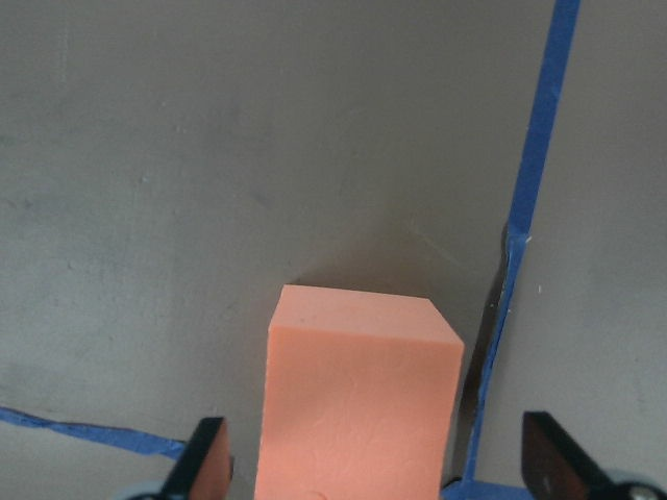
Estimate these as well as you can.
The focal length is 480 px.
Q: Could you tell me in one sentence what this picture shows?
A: An orange-pink block stands on a dull grey surface marked with blue strips, with dark gripper tips at the lower edge.
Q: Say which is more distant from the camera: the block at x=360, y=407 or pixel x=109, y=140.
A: pixel x=109, y=140
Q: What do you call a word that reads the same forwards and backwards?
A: A palindrome
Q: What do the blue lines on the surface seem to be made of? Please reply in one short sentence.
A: They seem to be made of strips of adhesive tape.
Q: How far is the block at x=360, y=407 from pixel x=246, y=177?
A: ~4.0 inches
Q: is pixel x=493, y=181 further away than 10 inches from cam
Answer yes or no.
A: no
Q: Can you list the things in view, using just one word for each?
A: Block, tape, gripper, surface
